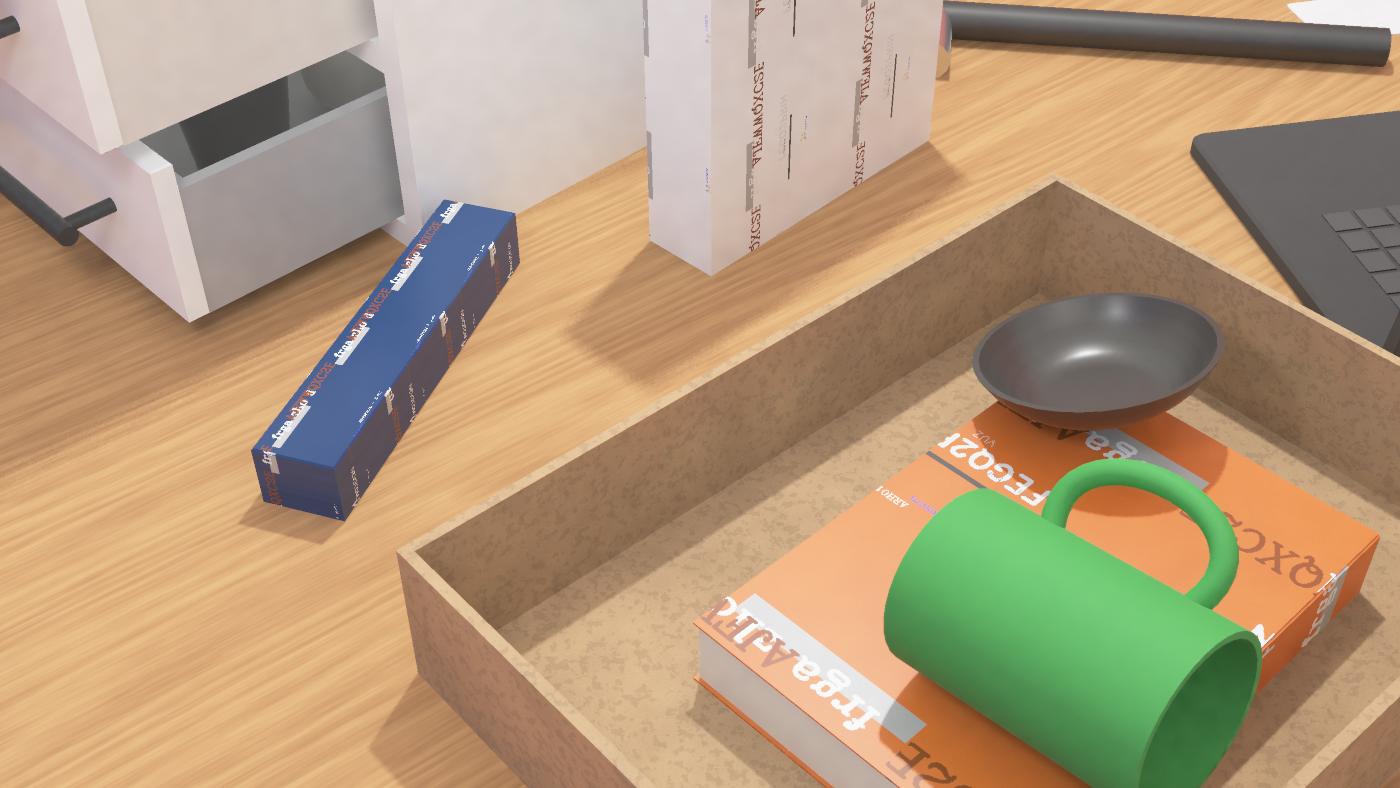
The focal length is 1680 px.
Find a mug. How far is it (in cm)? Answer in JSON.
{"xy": [1079, 632], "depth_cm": 57.3}
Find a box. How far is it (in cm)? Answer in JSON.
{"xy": [386, 362], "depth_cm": 81.0}
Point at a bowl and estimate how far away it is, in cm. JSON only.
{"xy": [1099, 359], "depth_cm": 79.3}
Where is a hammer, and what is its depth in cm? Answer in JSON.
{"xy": [1160, 34], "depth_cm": 107.7}
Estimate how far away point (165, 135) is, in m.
0.992
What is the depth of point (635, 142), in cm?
100.7
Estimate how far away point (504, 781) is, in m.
0.669
